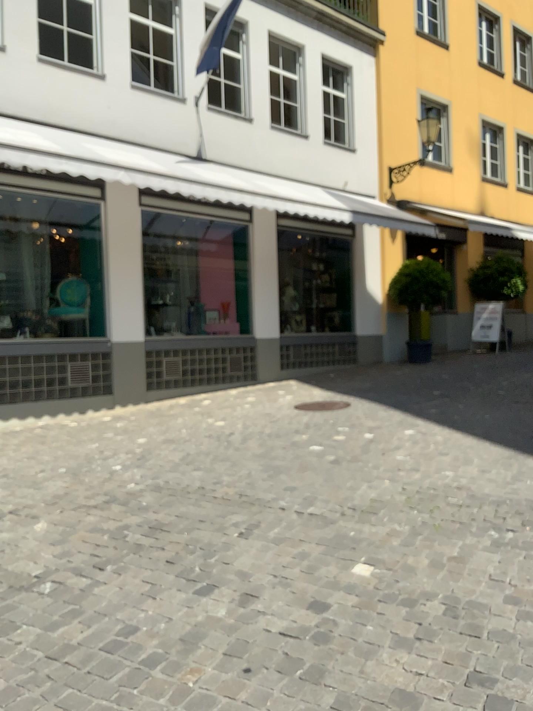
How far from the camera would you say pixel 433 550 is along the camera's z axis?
3195 mm

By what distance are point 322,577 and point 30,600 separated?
1368 mm

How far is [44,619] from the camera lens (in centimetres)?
257

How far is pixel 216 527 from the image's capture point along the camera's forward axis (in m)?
3.57

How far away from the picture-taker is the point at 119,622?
2535 millimetres

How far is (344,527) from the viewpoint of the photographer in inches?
139

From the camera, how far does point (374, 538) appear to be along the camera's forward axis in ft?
11.0

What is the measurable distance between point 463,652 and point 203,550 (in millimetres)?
1475

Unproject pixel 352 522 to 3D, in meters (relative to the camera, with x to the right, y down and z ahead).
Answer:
(0.52, 1.03, 3.62)

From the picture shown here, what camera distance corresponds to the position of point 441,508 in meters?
3.84

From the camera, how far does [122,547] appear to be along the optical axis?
3.31 m

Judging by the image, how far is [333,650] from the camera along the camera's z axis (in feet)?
7.59

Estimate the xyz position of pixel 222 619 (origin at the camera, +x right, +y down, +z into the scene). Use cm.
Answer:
(-19, 113, 254)

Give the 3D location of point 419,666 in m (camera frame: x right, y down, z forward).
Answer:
(0.56, 1.16, 2.20)
